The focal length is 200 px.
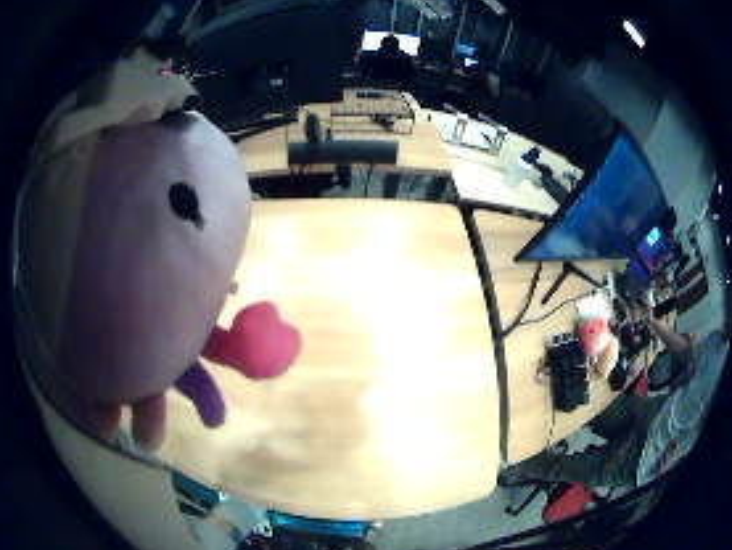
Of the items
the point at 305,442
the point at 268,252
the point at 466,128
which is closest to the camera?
the point at 305,442

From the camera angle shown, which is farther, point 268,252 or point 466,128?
point 466,128

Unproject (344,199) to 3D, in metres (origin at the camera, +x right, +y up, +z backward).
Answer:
(-0.059, 0.204, -0.517)

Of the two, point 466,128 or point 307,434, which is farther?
point 466,128

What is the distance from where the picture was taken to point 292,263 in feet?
1.428

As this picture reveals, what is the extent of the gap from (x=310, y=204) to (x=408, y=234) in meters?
0.272

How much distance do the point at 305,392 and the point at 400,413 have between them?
0.179m

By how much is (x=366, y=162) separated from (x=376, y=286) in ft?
1.088

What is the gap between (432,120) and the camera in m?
0.820

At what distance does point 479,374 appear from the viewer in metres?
0.348

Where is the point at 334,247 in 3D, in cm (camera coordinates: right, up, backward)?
(-7.4, 6.3, -45.5)

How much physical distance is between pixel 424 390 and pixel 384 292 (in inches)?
8.26

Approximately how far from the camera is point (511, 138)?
0.874 m

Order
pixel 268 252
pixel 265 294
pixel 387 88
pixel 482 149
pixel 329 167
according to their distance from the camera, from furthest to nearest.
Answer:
pixel 387 88, pixel 482 149, pixel 329 167, pixel 268 252, pixel 265 294

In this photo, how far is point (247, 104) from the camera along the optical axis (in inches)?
16.39

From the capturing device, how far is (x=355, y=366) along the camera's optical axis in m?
0.354

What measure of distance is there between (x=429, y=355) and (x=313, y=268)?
11.96 inches

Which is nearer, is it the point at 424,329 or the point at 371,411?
the point at 371,411

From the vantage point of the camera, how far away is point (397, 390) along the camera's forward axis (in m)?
0.338

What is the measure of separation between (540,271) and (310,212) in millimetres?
710

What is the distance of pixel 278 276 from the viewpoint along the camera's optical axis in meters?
0.420

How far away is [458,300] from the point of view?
41.3 cm

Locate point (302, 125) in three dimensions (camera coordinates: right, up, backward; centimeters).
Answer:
(-23.3, 53.8, -58.5)
